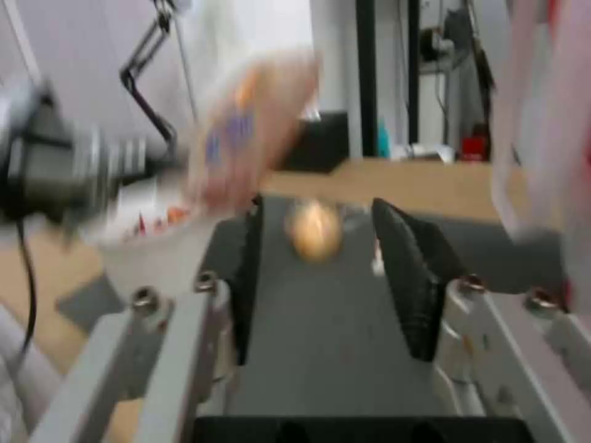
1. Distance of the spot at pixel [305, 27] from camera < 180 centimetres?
yes
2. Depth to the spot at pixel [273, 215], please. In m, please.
0.608 metres
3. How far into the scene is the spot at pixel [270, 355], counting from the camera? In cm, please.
33.1 centimetres
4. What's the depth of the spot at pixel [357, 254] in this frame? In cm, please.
45.1 centimetres
